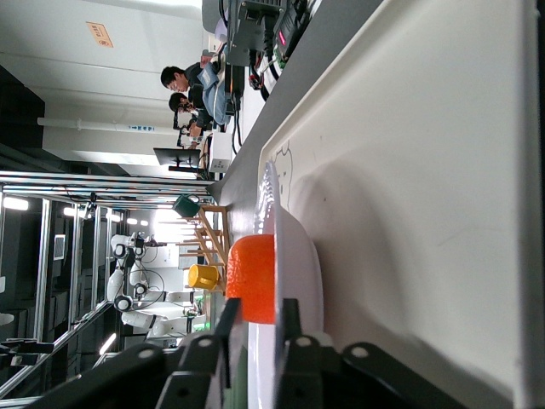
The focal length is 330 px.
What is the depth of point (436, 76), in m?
0.126
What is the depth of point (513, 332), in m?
0.093
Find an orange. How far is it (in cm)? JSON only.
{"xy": [250, 263], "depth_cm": 21.2}
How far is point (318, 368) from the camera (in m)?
0.100
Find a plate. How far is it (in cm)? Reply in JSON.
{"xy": [298, 273], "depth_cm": 18.7}
